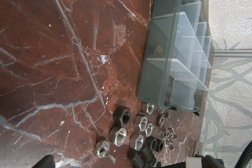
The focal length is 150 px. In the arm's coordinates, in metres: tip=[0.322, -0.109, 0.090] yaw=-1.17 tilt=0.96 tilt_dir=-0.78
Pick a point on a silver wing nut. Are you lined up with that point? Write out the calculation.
Silver wing nut: at (102, 149)
Where the gripper would land, going straight down: (61, 129)
Error right in the image ~ 0.049 m
Error up in the image ~ -0.045 m
Image right, in the arm's axes = (cos(yaw), sin(yaw)) = (cos(-1.17), sin(-1.17)) = (0.390, -0.921)
Image up, in the arm's axes = (-sin(yaw), cos(yaw)) = (0.921, 0.390)
Move = error right * image right + error up * image up = 0.049 * (0.390, -0.921) + (-0.045) * (0.921, 0.390) = (-0.022, -0.063) m
Target = tip + move = (0.322, -0.109) + (-0.022, -0.063) = (0.300, -0.172) m
Length of the move = sqrt((-0.022)**2 + (-0.063)**2) = 0.067 m
Lined up (within 0.02 m)? 0.067 >= 0.02, so no
